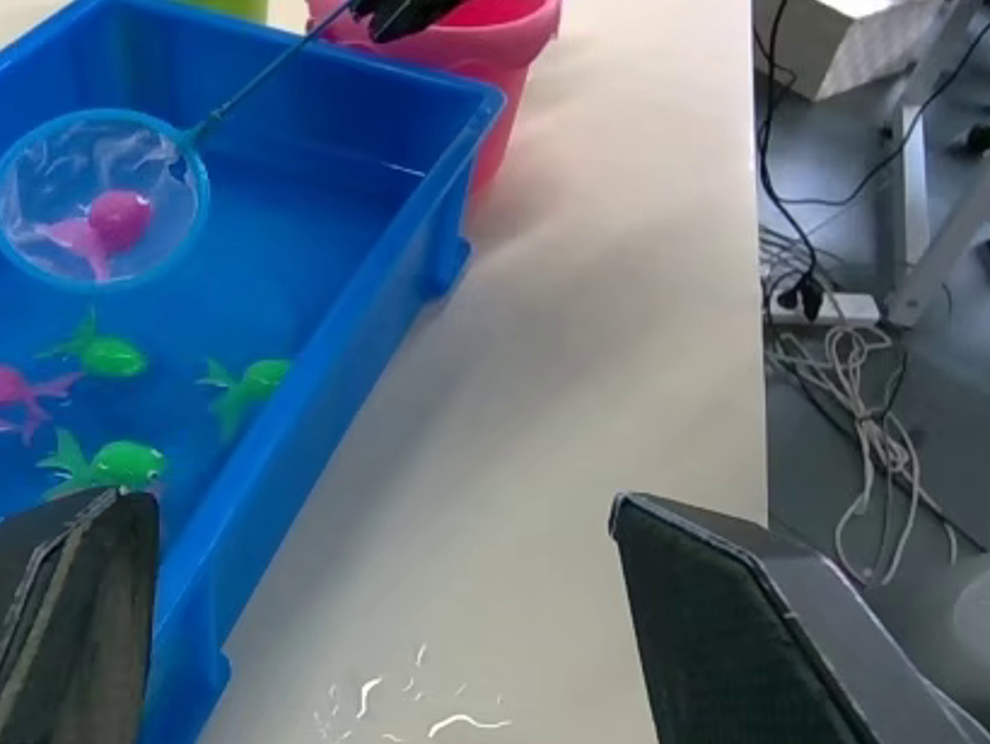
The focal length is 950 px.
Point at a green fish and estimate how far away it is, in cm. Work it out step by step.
Location: (129, 467)
Endpoints: (39, 465), (159, 452)
Size in the image = sqrt((159 - 39)^2 + (465 - 452)^2) = 121 px
True size ≈ 4.0 cm
Depth = focal length * true size / size in the image = 950 * 4.0 / 121 = 31.4 cm
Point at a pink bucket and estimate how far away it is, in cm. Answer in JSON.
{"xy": [498, 32], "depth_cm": 38.2}
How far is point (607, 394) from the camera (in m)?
0.39
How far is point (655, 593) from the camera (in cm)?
8.9
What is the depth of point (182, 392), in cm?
35.1
